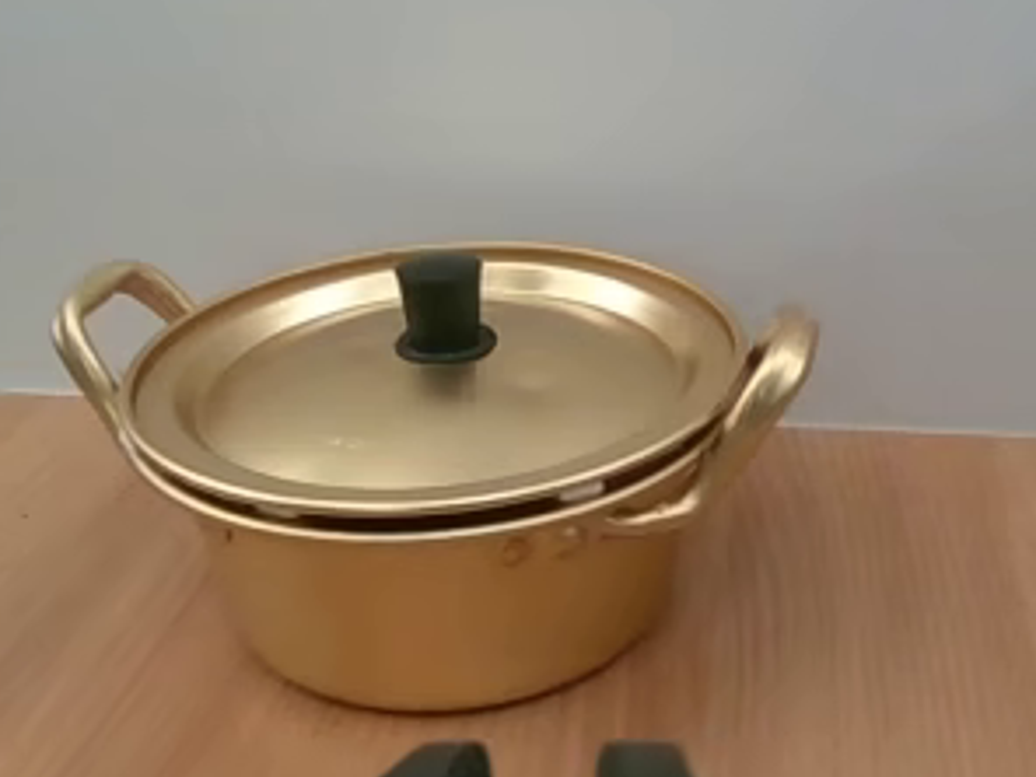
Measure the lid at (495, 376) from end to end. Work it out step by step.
Real span: about 16.1 cm
Endpoints: (128, 401), (739, 360)
Span in pixels = sqrt((739 - 128)^2 + (401 - 360)^2) = 612 px
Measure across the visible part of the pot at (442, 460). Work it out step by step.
Real span: about 12.1 cm
Endpoints: (430, 249), (451, 707)
Span in pixels = sqrt((451 - 430)^2 + (707 - 249)^2) = 458 px
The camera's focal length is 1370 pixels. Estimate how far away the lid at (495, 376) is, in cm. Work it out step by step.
Depth = focal length * real span / span in pixels = 1370 * 16.1 / 612 = 36.0 cm
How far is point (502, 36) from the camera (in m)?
0.443
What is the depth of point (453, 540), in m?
0.317
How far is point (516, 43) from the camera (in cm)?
44.3
